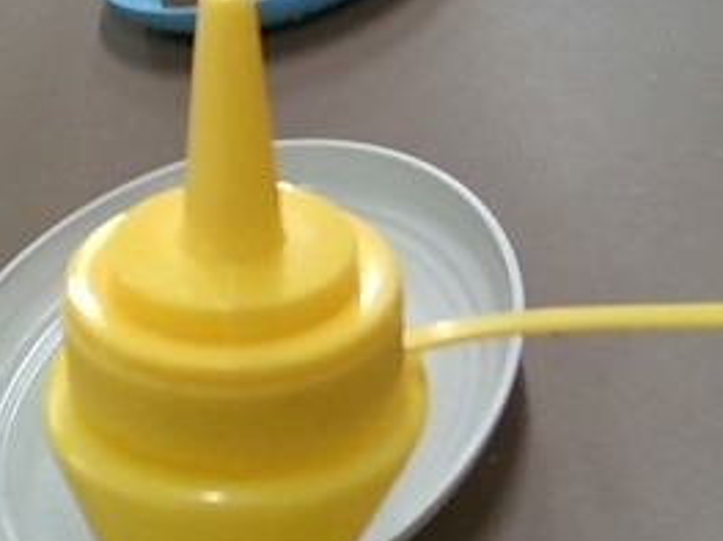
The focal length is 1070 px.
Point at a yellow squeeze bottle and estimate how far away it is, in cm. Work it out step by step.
Location: (235, 402)
Edge pixels: (70, 480), (424, 398)
Span in pixels = sqrt((424 - 70)^2 + (480 - 398)^2) = 363 px
Actual span ≈ 3.9 cm
Distance from the camera = focal length * actual span / span in pixels = 1070 * 3.9 / 363 = 11.5 cm
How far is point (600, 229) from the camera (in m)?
0.350
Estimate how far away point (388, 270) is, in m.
0.118
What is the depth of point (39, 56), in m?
0.562
